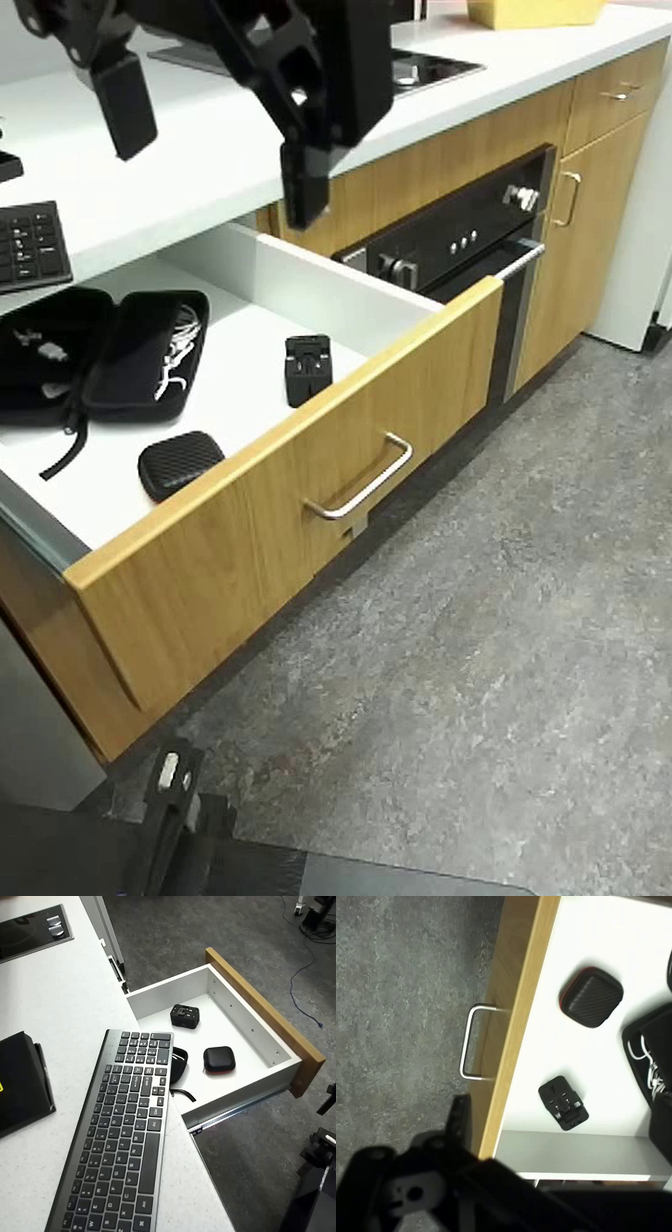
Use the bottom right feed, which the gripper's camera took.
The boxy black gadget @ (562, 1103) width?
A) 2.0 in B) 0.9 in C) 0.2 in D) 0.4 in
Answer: A
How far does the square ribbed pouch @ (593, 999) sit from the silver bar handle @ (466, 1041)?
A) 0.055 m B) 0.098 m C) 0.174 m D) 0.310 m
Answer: C
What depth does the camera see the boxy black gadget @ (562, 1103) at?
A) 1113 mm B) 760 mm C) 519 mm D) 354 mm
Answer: C
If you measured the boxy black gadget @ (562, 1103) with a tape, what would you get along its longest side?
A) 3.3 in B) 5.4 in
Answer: A
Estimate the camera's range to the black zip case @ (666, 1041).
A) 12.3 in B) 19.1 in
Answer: B
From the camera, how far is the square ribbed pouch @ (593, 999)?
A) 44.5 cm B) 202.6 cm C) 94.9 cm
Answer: A
